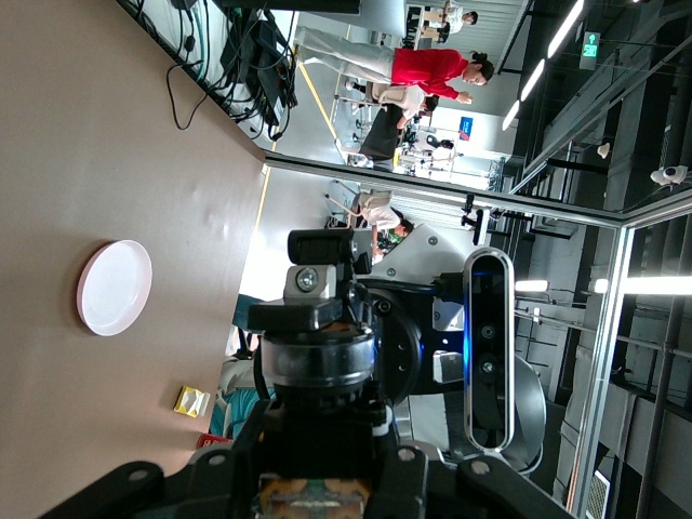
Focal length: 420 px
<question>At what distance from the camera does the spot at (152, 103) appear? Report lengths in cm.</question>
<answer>83.3 centimetres.</answer>
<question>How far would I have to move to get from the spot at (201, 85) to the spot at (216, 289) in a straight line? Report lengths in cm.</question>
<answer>59.7 centimetres.</answer>
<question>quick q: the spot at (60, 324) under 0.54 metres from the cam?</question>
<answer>No.</answer>
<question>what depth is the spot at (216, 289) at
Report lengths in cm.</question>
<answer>130.4 centimetres.</answer>
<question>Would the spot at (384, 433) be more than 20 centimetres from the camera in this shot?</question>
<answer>No.</answer>
